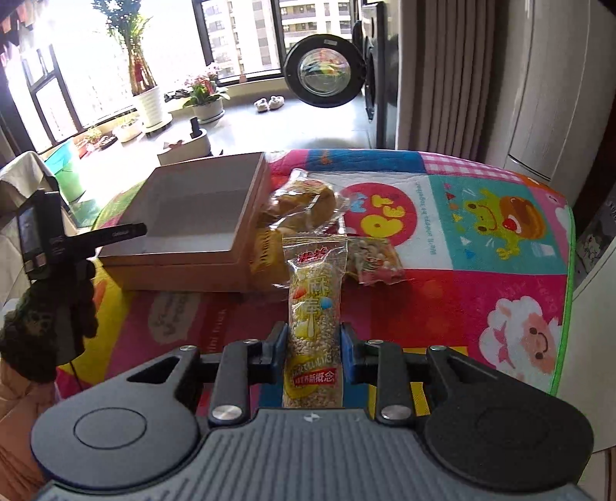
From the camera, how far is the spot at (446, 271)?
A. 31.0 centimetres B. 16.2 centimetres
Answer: A. 31.0 centimetres
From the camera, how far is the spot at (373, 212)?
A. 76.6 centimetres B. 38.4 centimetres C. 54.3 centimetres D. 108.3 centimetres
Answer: B. 38.4 centimetres
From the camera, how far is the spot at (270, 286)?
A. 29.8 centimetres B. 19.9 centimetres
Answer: A. 29.8 centimetres
